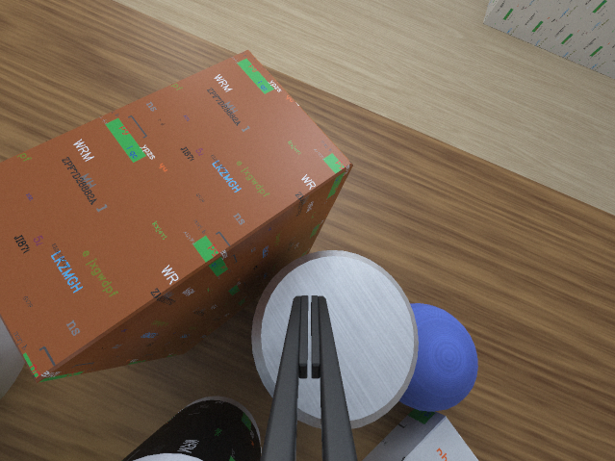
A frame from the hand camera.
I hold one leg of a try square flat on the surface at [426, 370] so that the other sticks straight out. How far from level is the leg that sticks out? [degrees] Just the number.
65
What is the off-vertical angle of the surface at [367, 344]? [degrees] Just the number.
90
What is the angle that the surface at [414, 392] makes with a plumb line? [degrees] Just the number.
37
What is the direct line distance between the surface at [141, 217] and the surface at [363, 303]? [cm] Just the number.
9
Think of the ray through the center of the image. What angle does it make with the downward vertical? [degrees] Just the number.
21
